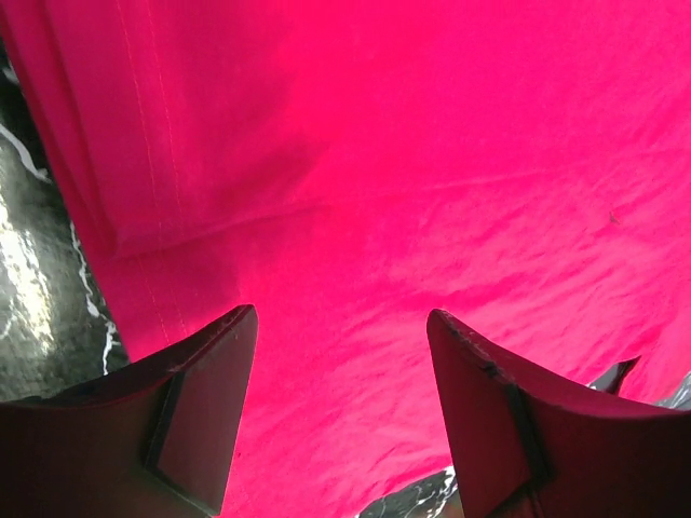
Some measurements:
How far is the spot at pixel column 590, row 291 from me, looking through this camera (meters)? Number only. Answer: 0.300
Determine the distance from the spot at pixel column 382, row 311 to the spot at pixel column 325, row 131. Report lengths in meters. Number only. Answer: 0.093
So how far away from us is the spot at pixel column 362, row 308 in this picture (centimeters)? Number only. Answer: 19.4
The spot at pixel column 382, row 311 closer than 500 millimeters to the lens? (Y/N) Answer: Y
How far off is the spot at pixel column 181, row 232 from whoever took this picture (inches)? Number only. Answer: 5.2
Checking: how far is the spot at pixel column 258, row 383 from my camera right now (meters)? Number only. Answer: 0.183
